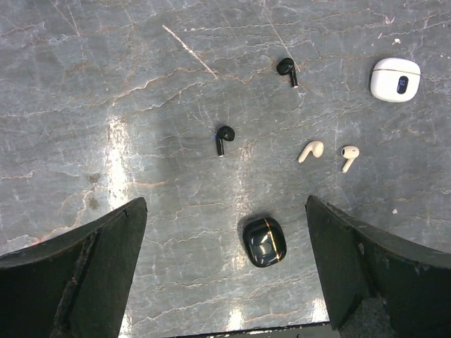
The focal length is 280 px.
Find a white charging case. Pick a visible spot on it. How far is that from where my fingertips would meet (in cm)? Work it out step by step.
Where the fingertips would meet: at (226, 205), depth ≈ 14.9 cm
White charging case: at (395, 77), depth ≈ 28.9 cm
Ahead = object depth - fingertip depth = 28.9 - 14.9 = 14.0 cm
Right of the fingertips ≈ 17.8 cm
Down from the fingertips ≈ -11.7 cm
Distance = √(ahead² + right² + down²) = √(14.0² + 17.8² + (-11.7)²) = 25.5 cm
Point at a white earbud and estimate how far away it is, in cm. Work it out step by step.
Position in the image: (315, 147)
Edge pixels: (301, 153), (322, 147)
Apparent size = √((322 - 301)² + (153 - 147)²) = 22 px
True size ≈ 2.4 cm
Distance = focal length · true size / apparent size = 280 · 2.4 / 22 = 30.5 cm
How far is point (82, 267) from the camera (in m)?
0.085
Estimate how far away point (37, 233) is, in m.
0.265
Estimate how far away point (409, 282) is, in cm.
6.6
